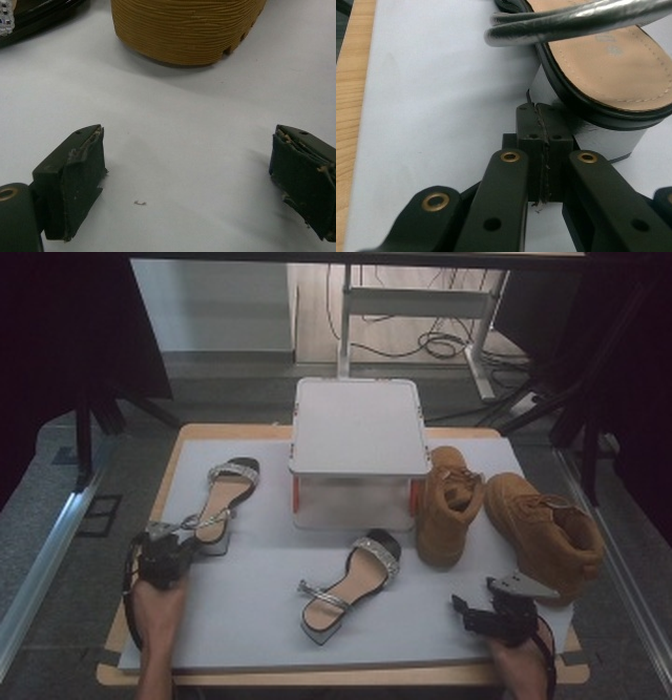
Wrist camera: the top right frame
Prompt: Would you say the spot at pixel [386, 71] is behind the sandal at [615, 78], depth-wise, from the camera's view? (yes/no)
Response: yes

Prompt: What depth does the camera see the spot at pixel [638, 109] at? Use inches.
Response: 2.9 in

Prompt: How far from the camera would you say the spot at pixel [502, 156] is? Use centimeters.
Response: 7.4 cm

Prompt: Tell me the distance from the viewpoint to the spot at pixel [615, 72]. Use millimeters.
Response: 84 mm

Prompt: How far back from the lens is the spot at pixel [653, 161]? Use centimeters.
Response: 11.9 cm

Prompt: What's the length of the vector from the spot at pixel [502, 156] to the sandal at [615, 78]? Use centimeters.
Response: 5.1 cm

